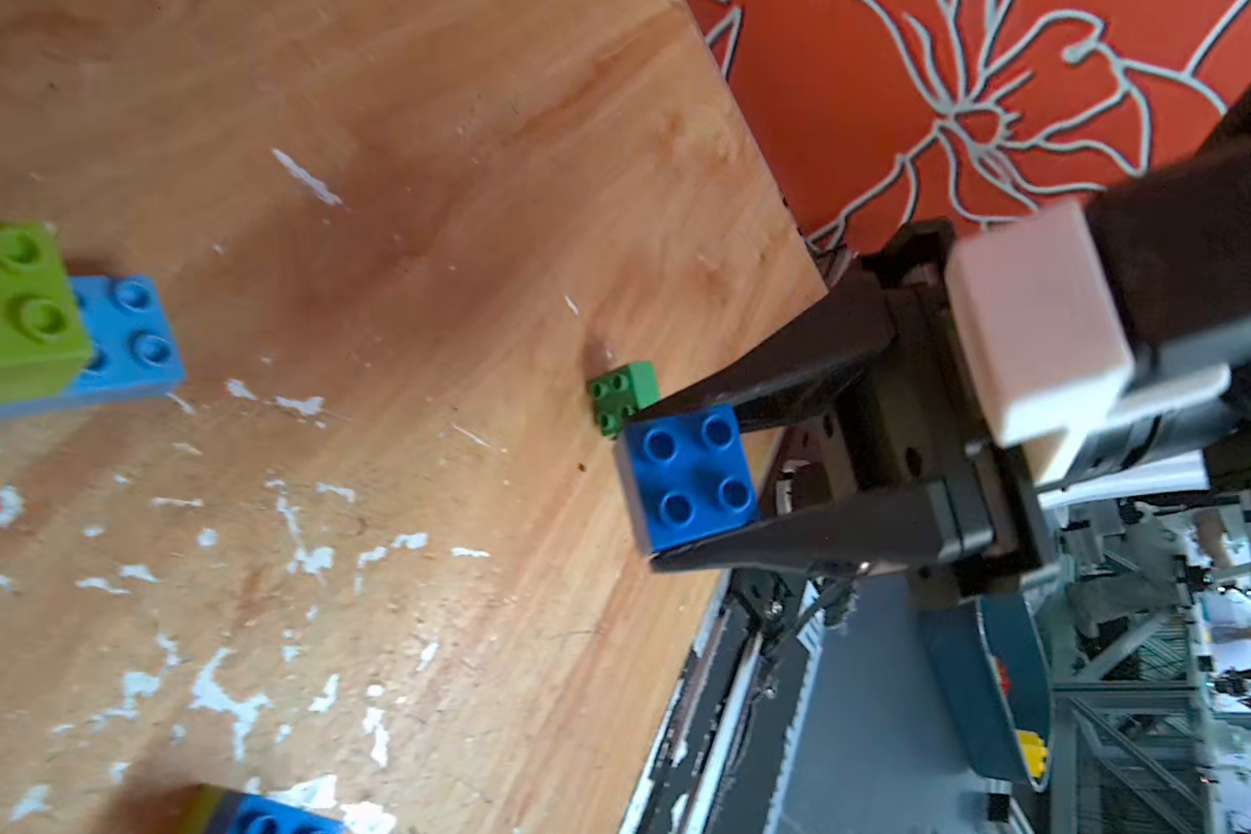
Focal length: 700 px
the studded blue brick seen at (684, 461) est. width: 4 cm
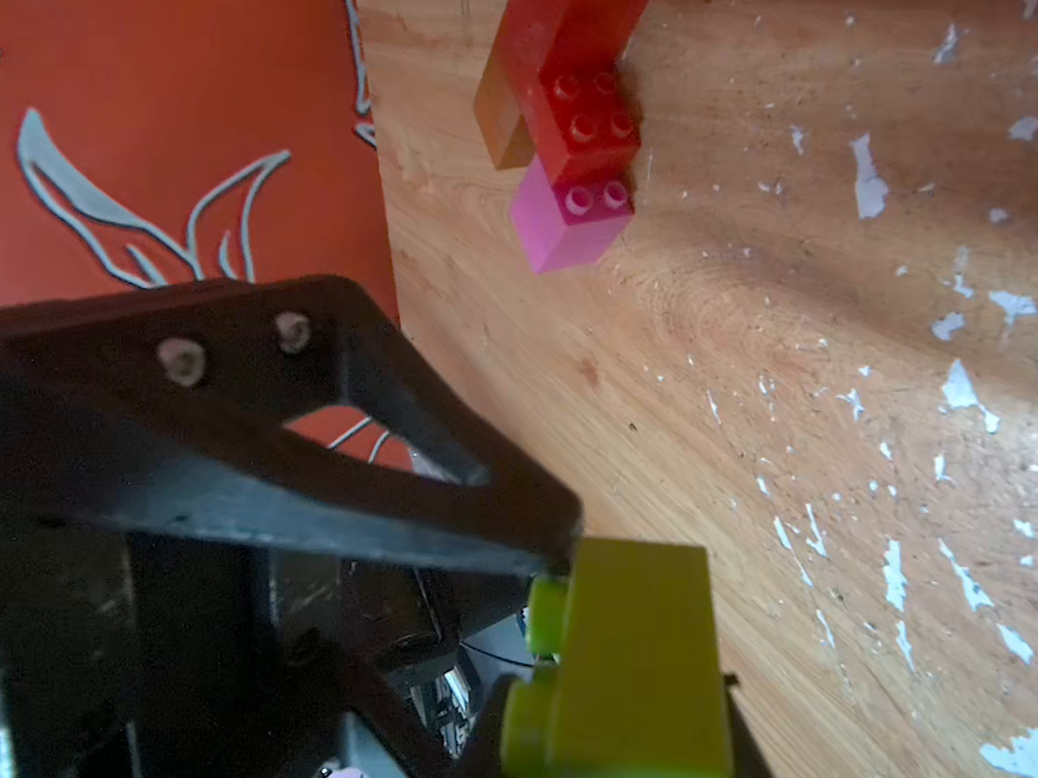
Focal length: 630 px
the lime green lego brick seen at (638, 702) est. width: 2 cm
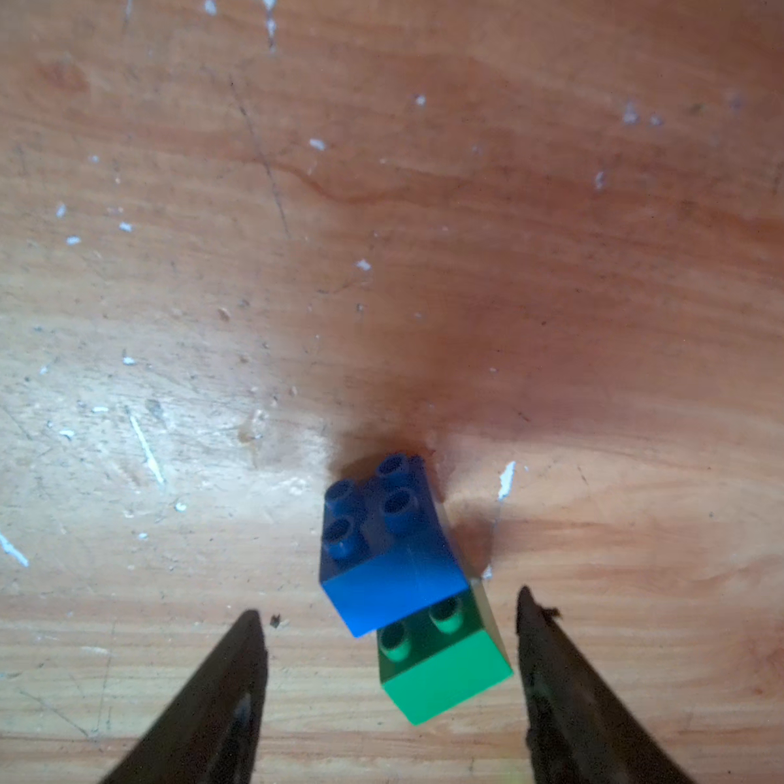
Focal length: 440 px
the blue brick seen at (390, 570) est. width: 3 cm
